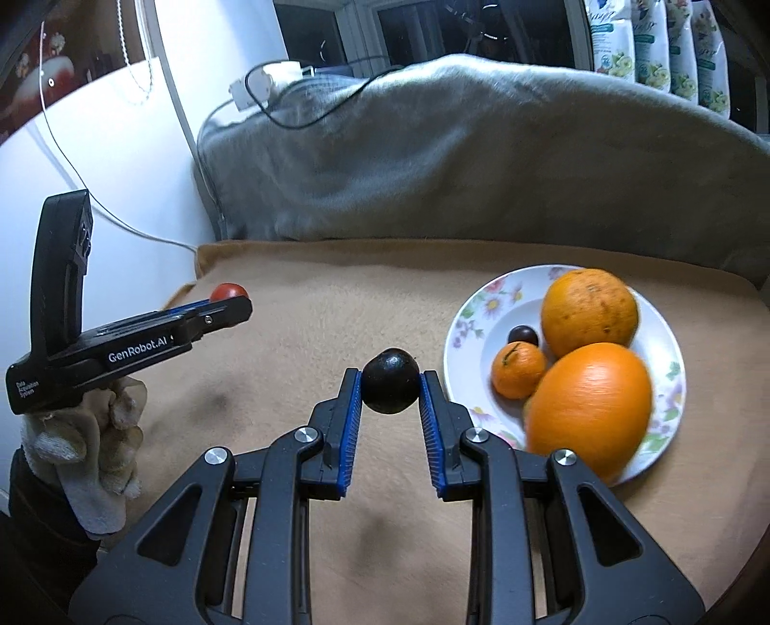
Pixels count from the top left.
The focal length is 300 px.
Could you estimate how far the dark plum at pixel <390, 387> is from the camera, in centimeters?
10.9 centimeters, roughly.
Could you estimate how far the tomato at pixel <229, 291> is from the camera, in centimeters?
18.9 centimeters, roughly.
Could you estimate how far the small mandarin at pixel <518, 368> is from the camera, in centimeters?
15.9 centimeters, roughly.
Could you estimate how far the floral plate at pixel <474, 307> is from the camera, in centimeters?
21.1 centimeters, roughly.
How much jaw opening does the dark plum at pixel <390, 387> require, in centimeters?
2.3 centimeters or so.
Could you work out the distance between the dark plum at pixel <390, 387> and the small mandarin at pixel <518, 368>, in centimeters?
About 9.1 centimeters, straight-line.
